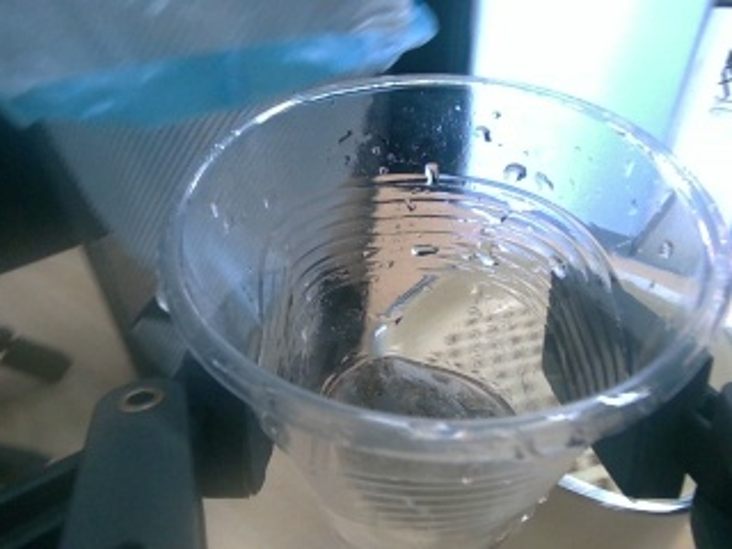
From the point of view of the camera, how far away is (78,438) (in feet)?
1.129

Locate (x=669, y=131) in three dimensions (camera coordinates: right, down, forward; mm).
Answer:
(984, -464, 1578)

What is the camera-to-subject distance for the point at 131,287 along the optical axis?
305 mm

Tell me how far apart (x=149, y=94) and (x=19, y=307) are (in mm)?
366

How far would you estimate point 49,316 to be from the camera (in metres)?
0.461

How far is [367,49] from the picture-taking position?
0.226m

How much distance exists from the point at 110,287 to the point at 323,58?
7.76 inches

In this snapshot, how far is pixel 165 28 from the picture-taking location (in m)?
0.210

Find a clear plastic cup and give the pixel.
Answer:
[444,309]

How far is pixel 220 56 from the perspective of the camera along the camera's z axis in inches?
8.20

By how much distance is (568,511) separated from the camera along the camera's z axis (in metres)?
0.288

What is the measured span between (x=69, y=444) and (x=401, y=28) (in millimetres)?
336

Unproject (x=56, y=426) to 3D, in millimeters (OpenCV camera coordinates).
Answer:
(-218, 107, 352)

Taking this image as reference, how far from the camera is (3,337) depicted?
1.156 feet

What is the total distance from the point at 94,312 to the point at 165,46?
1.086ft
